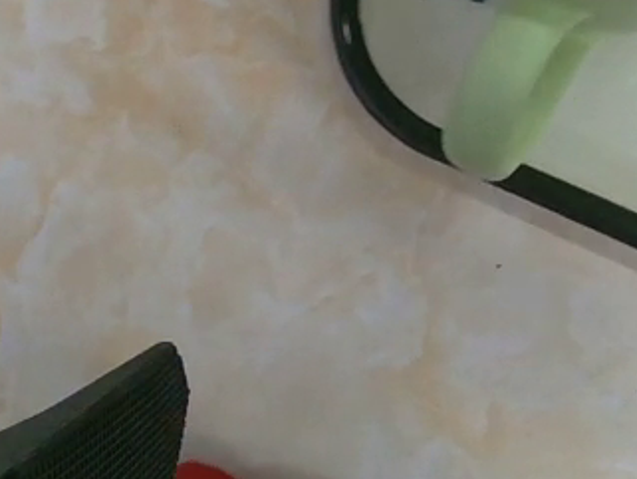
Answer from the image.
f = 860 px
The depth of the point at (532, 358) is 0.249 meters.
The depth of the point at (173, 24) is 0.274 meters.
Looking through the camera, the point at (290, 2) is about 0.262 meters away.
